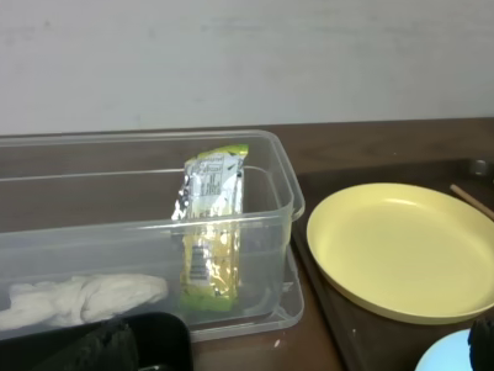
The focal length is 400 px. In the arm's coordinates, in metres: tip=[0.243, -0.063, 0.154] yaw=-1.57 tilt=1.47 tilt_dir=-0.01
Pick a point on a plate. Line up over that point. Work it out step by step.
Plate: at (414, 254)
Going straight down, the gripper lands: below the image
Error right in the image: about 0.116 m
Error up in the image: about 0.222 m
Image right, in the arm's axes = (cos(yaw), sin(yaw)) = (cos(-1.57), sin(-1.57)) = (0.001, -1.000)
Image up, in the arm's axes = (-sin(yaw), cos(yaw)) = (1.000, 0.001)
Move = error right * image right + error up * image up = 0.116 * (0.001, -1.000) + 0.222 * (1.000, 0.001) = (0.222, -0.116) m
New position = tip + move = (0.243, -0.063) + (0.222, -0.116) = (0.465, -0.179) m
Distance to move = sqrt(0.222^2 + (-0.116)^2) = 0.250 m
Lined up before the move (within 0.02 m)? 0.250 >= 0.02, so no
